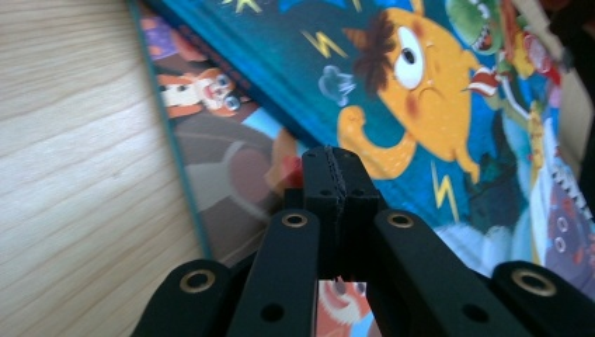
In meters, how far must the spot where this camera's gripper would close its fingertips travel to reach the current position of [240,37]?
0.06

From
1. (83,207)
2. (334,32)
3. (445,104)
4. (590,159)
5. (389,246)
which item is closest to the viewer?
(389,246)

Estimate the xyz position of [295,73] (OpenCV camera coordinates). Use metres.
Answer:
(-0.001, -0.038, 0.124)

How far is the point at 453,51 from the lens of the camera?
0.605 feet

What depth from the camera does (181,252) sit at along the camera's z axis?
0.10m

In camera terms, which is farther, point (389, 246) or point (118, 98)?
point (118, 98)

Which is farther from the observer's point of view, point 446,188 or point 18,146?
point 446,188

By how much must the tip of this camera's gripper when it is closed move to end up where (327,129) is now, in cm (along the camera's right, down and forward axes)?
(0.3, -1.8, 1.3)

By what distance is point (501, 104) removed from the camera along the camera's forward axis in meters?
0.20

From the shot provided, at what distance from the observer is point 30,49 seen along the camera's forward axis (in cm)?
9.1

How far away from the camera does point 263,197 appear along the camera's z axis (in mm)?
96

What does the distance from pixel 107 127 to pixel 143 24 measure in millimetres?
35

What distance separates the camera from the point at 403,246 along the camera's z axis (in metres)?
0.06

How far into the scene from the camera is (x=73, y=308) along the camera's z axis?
0.267 feet

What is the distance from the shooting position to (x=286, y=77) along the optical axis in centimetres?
12.1

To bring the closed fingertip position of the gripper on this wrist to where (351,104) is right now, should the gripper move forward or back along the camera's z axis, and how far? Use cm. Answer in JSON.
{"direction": "forward", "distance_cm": 2.6}

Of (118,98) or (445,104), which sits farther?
(445,104)

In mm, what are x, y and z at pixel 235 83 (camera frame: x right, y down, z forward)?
(-23, -31, 111)

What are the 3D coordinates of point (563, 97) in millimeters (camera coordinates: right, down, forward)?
(308, -82, 349)

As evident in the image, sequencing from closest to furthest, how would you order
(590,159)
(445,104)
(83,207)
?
(83,207) < (445,104) < (590,159)

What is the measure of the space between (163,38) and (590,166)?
1.346 ft

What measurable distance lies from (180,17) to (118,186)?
5.9 centimetres

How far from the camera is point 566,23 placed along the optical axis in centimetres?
25.3

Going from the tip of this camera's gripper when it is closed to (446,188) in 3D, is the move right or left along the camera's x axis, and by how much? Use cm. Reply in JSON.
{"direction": "right", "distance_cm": 6.8}

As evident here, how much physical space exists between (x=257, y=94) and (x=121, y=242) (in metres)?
0.07

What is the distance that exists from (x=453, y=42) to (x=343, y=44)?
8.9 cm
